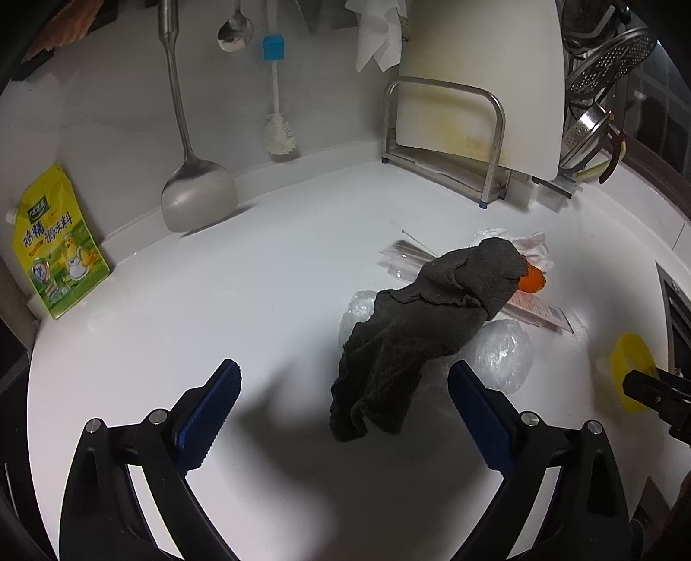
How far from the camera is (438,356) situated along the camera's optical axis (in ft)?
0.38

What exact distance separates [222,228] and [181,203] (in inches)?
2.71

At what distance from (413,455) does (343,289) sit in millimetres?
140

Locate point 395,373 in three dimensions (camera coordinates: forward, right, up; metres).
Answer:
(0.105, 0.021, -0.036)

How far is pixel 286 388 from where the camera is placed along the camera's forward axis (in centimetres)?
16.0

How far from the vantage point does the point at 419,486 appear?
113mm

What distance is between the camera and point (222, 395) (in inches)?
3.51

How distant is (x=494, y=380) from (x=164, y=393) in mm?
217

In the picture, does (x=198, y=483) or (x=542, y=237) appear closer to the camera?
(x=198, y=483)

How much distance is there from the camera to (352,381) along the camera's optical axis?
5.05 inches

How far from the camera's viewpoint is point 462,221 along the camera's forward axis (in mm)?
302

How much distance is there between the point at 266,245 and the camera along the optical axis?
269mm

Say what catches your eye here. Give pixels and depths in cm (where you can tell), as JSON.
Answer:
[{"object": "dark grey sock", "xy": [428, 319], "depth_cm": 15.5}, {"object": "steel rack", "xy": [493, 158], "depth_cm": 27.5}, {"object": "yellow seasoning pouch", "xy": [56, 246]}, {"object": "spatula", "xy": [197, 194], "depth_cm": 24.3}]

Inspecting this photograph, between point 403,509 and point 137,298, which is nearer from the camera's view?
point 403,509

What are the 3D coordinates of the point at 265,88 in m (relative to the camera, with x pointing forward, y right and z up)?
(0.264, -0.105, 0.265)

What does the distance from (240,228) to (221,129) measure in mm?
139

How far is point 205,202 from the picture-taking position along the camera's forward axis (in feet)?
0.85

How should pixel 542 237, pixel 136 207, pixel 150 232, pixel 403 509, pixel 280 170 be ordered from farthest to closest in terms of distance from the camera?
pixel 280 170
pixel 150 232
pixel 136 207
pixel 542 237
pixel 403 509
